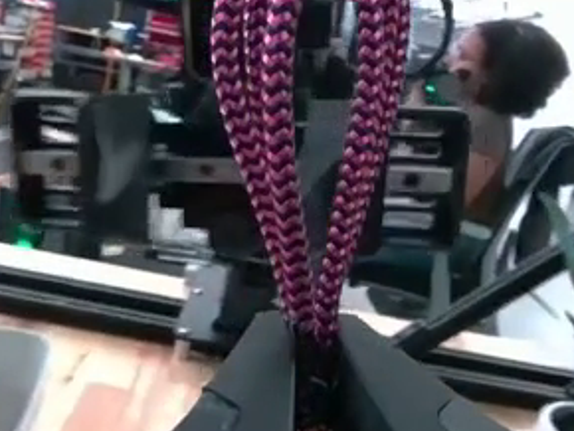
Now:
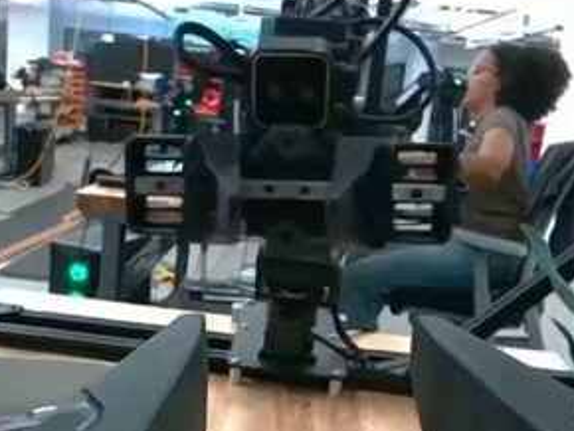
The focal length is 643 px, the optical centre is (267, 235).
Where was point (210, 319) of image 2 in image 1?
[158, 280]
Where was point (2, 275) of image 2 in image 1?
out of view
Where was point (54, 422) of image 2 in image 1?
on the gripper
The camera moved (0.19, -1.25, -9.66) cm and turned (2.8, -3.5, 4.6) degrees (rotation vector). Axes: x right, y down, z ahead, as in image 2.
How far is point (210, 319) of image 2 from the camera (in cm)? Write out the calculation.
In image 1: (158, 280)
Lens distortion: small
Corrected for the turn = (158, 280) rotated by (-2.8, 3.5, -4.6) degrees = (203, 318)
Parallax in x = 203 - 210 = -7 px, too small to triangulate
Depth ~ 82.8 cm
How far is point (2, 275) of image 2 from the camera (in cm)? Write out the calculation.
In image 1: out of view, so can't triangulate
Depth ~ 339.8 cm
